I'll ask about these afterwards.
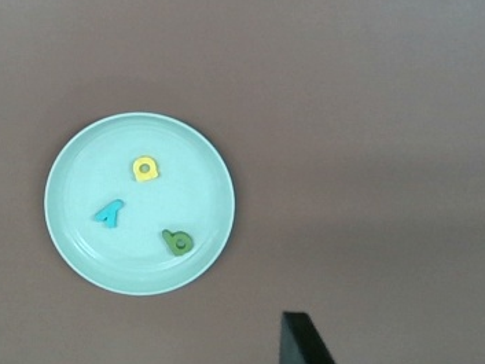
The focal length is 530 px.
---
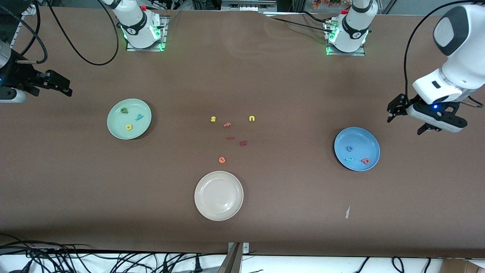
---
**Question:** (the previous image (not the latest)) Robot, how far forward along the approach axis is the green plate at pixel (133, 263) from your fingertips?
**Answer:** 40.8 cm

